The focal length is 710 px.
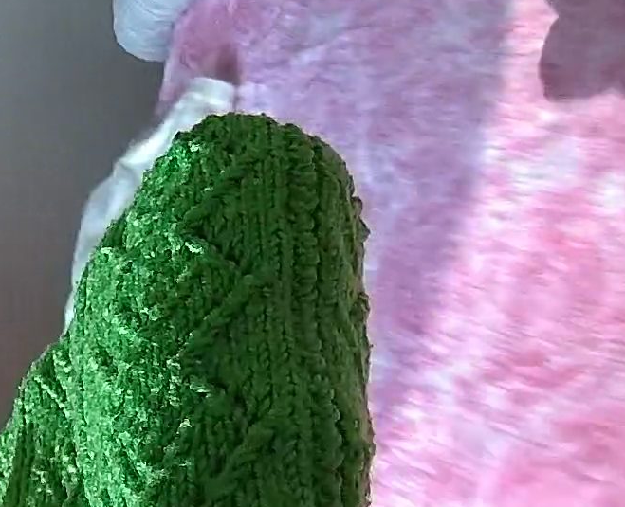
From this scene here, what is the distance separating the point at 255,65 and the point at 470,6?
333 millimetres

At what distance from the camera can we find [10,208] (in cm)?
155.6

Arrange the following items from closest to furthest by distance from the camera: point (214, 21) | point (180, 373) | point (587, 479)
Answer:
point (180, 373) < point (587, 479) < point (214, 21)

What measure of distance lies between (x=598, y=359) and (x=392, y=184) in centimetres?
23.8

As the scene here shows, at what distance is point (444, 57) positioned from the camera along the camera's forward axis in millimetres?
534

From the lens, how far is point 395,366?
0.500 metres

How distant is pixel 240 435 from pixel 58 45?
1.767 m

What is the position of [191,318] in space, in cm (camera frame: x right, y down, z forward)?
(-2.2, 1.2, 12.5)

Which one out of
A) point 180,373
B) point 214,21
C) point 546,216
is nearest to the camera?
point 180,373

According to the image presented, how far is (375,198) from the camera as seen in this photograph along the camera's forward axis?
1.869 ft

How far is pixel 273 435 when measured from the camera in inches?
4.40

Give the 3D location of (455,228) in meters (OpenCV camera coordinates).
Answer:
(0.099, -0.020, 0.485)

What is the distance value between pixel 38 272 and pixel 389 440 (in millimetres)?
1298

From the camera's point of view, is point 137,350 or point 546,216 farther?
point 546,216

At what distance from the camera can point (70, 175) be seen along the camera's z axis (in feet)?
5.393

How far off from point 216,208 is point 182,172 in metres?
0.012

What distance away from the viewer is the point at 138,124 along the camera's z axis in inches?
69.09

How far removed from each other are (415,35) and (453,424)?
32.0cm

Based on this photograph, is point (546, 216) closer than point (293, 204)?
No

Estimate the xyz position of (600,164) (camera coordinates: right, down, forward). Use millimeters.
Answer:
(170, -60, 395)

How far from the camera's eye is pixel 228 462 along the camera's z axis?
0.357 ft

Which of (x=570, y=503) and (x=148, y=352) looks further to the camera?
(x=570, y=503)

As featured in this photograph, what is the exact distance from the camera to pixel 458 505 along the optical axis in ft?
1.356
